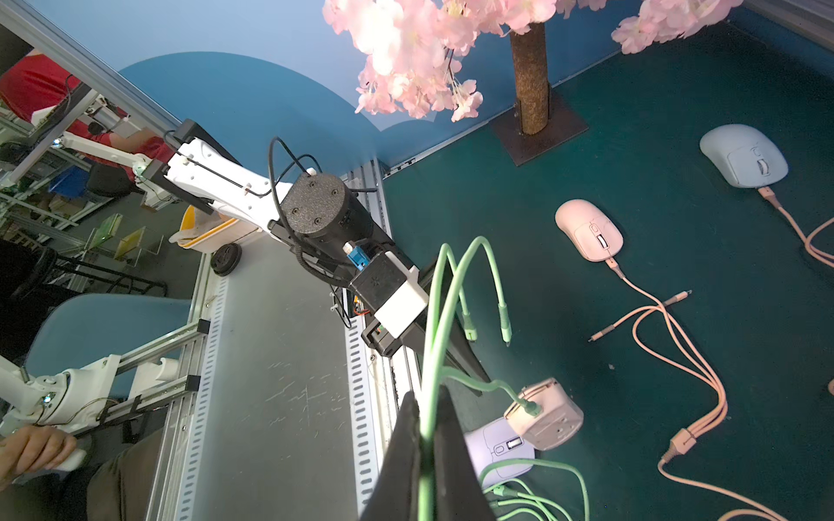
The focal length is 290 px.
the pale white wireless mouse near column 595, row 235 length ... 10.3 cm.
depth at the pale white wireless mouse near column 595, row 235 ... 43.6 cm.
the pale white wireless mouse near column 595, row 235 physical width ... 6.0 cm.
